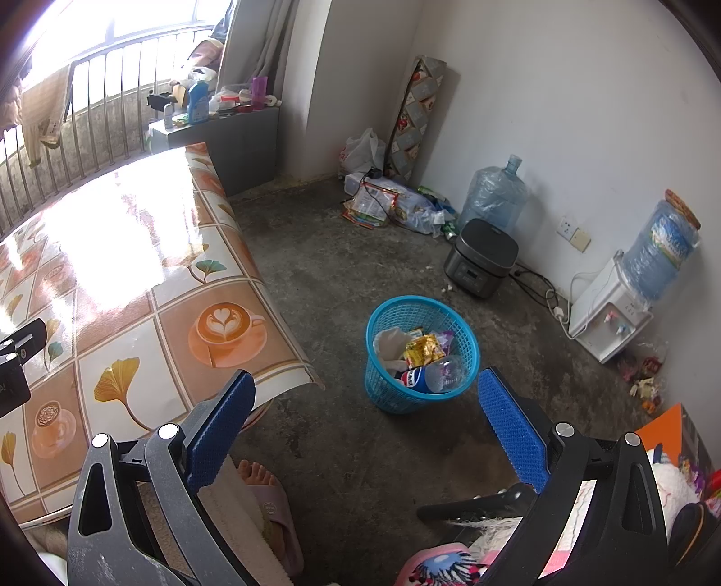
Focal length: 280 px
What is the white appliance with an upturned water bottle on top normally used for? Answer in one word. Dispensing
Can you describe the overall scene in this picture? This is a lived-in room with a bare dark floor, pale walls and a bright window with a railing. A table with a patterned covering stands on the left, while a basket of rubbish, water bottles and assorted bags sit around the floor. Two gripper fingers with blue pads reach in from the bottom, and someone's sandalled foot is visible under the table.
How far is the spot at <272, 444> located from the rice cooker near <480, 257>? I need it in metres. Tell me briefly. It's about 0.832 m.
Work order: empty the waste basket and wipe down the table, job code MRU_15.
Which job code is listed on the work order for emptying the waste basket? The job code listed is MRU_15.
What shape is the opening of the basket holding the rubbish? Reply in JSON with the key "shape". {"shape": "round"}
